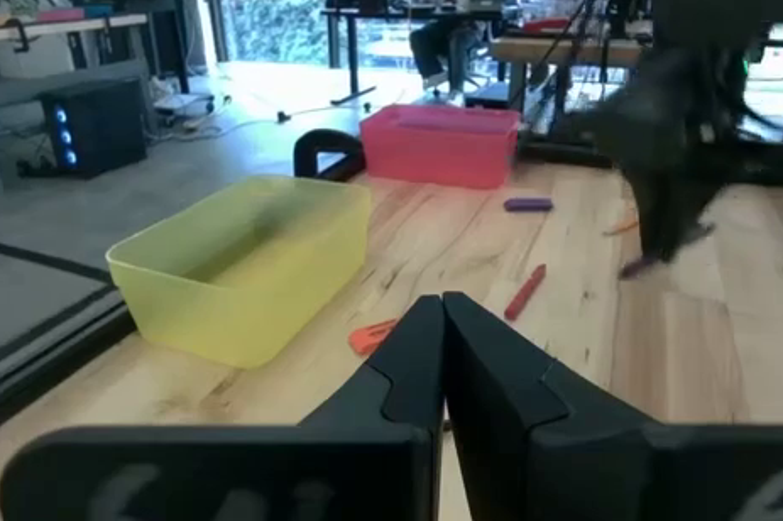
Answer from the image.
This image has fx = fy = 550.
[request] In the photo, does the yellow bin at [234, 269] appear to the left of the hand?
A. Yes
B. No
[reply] A
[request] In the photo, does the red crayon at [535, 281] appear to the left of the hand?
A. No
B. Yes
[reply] A
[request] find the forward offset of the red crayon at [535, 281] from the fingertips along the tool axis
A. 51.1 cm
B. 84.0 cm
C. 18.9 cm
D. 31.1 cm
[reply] D
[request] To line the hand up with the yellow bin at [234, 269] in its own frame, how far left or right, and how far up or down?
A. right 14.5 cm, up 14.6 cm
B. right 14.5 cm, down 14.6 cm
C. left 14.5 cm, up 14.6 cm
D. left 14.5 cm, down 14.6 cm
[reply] D
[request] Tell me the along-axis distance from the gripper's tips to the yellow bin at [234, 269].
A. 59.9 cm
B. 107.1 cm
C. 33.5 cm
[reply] C
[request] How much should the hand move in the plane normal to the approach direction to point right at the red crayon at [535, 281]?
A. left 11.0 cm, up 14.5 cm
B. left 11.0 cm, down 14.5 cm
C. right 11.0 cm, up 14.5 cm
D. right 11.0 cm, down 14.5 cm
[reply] D
